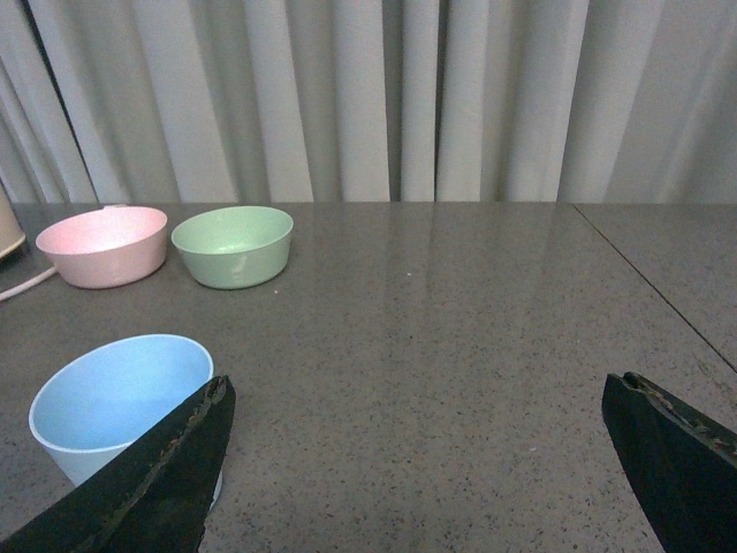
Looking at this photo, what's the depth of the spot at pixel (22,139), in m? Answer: 0.620
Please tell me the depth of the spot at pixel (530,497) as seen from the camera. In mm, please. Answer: 247
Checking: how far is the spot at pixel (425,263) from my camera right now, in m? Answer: 0.488
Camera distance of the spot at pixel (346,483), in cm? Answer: 25.7
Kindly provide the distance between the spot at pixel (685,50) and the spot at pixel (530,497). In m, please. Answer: 0.596
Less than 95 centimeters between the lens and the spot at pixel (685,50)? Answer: Yes.
